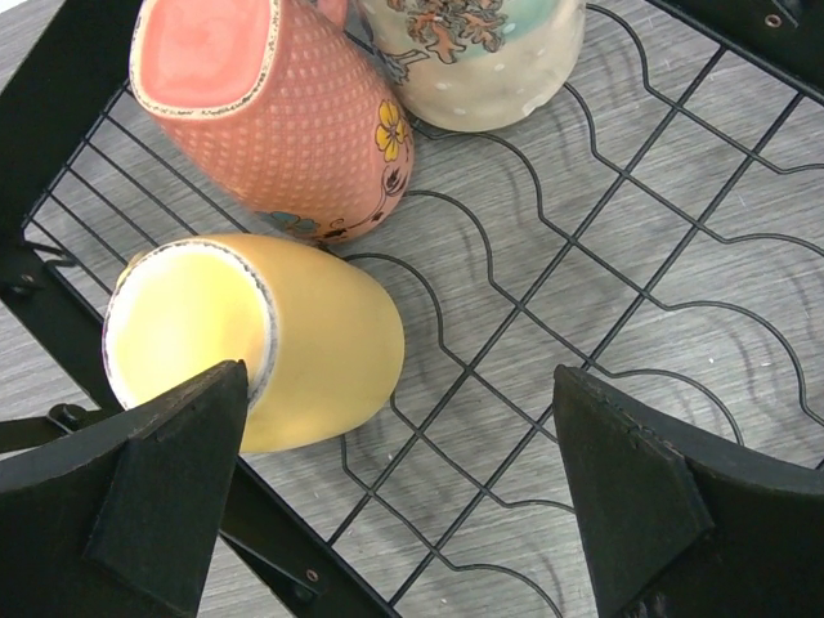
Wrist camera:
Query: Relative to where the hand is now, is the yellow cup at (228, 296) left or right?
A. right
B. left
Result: B. left
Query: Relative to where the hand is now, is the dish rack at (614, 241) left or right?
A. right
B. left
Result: A. right
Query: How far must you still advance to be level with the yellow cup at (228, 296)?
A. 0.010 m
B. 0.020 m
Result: B. 0.020 m
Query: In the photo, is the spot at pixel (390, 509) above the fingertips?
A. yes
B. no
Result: B. no
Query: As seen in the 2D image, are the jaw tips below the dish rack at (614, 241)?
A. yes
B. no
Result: A. yes
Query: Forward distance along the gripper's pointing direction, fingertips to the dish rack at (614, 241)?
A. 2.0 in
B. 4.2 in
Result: B. 4.2 in
